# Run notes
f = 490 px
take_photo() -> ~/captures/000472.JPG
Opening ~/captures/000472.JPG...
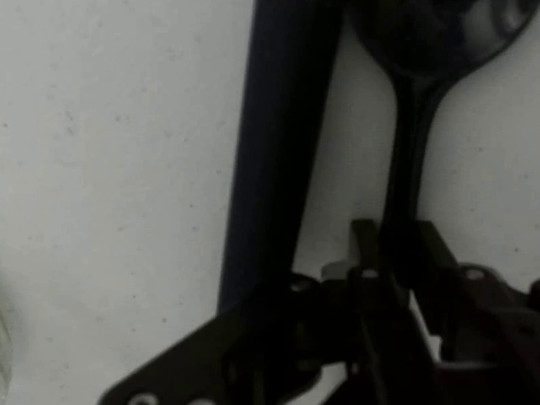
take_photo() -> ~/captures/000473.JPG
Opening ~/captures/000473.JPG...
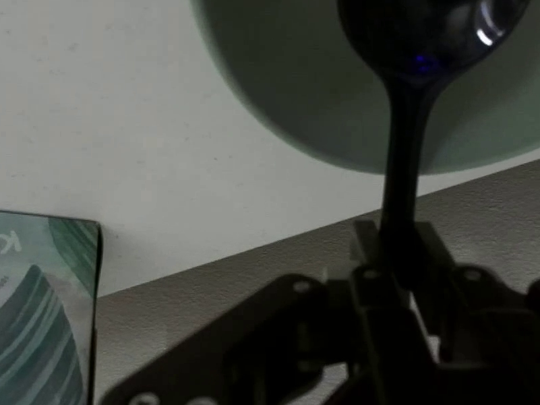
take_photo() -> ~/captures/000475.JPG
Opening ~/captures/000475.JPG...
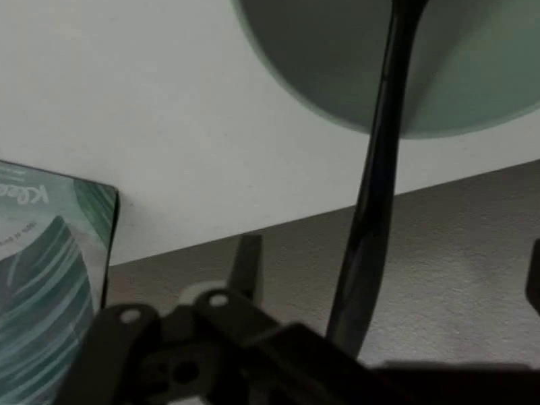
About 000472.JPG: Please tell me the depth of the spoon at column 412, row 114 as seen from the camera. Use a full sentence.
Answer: The spoon at column 412, row 114 has a depth from the camera of 14.6 cm.
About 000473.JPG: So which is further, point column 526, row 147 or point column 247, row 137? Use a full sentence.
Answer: Between point column 526, row 147 and point column 247, row 137, the greater distance from the camera belongs to point column 247, row 137.
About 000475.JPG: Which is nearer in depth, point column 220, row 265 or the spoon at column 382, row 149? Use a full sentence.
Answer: Weighing point column 220, row 265 against the spoon at column 382, row 149 for camera distance, the nearer is the spoon at column 382, row 149.
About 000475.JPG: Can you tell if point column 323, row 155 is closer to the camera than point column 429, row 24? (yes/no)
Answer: No.
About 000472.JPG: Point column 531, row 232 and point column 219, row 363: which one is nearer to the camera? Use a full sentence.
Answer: Comparing point column 531, row 232 and point column 219, row 363, the smaller distance from the camera belongs to point column 219, row 363.
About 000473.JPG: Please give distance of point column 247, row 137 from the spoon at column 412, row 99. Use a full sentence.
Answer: Measured point to point, point column 247, row 137 and the spoon at column 412, row 99 are 11.3 cm apart.
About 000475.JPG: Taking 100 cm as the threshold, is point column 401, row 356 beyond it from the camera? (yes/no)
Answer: No.
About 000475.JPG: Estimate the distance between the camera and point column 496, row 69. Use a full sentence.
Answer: The depth at point column 496, row 69 is 19.2 cm.
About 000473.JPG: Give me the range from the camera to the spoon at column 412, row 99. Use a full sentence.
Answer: The distance between the lens and the spoon at column 412, row 99 is 14.3 cm.
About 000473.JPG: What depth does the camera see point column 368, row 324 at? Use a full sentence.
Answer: Along the camera's viewing axis, point column 368, row 324 is 9.7 cm out.
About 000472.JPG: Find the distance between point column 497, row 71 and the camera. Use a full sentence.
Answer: Relative to the camera, point column 497, row 71 sits at a depth of 14.3 cm.
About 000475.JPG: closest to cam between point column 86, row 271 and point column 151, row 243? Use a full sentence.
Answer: Of the two, point column 86, row 271 and point column 151, row 243, the one nearest the camera is point column 86, row 271.
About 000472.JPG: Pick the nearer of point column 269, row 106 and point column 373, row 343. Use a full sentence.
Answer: Comparing point column 269, row 106 with point column 373, row 343, the nearer to the camera is point column 373, row 343.
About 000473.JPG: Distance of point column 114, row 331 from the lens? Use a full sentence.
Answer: Looking through the camera, point column 114, row 331 is about 52.2 cm away.
